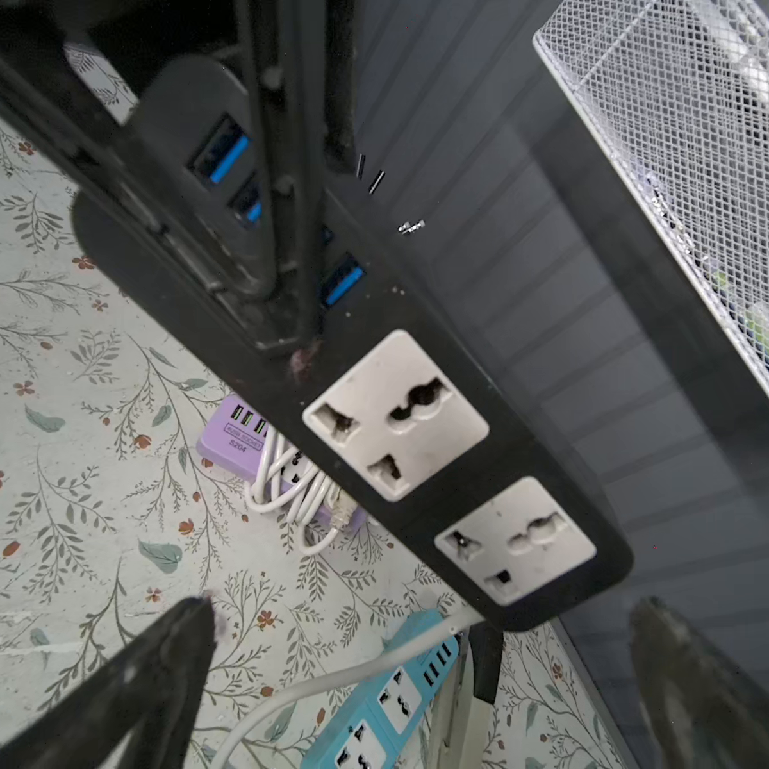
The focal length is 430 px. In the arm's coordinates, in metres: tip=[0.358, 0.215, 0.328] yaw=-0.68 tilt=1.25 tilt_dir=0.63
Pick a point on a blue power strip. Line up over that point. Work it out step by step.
Blue power strip: at (367, 732)
Where the gripper would land: (135, 714)
Error right in the image ≈ 0.161 m
Error up in the image ≈ -0.004 m
Image right, in the arm's axes = (cos(yaw), sin(yaw)) = (cos(-0.68), sin(-0.68)) = (0.778, -0.629)
Image up, in the arm's axes = (-sin(yaw), cos(yaw)) = (0.629, 0.778)
Move = error right × image right + error up × image up = 0.161 × (0.778, -0.629) + (-0.004) × (0.629, 0.778) = (0.123, -0.104) m
Goal = tip + move = (0.358, 0.215) + (0.123, -0.104) = (0.481, 0.111) m
Distance to move = √(0.123² + (-0.104)²) = 0.161 m
Lined up already (within 0.02 m)? 0.161 ≥ 0.02, so no
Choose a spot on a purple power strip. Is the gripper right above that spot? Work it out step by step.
Purple power strip: at (231, 441)
Where the gripper would land: (135, 714)
Error right in the image ≈ -0.006 m (measured in the arm's xy plane; from this camera angle, the point appears right of the landing spot)
Error up in the image ≈ 0.168 m
Image right, in the arm's axes = (cos(yaw), sin(yaw)) = (cos(-0.68), sin(-0.68)) = (0.778, -0.629)
Image up, in the arm's axes = (-sin(yaw), cos(yaw)) = (0.629, 0.778)
Move = error right × image right + error up × image up = -0.006 × (0.778, -0.629) + 0.168 × (0.629, 0.778) = (0.101, 0.134) m
Goal = tip + move = (0.358, 0.215) + (0.101, 0.134) = (0.459, 0.349) m
Distance to move = √(0.101² + 0.134²) = 0.168 m
Lined up (within 0.02 m)? 0.168 ≥ 0.02, so no
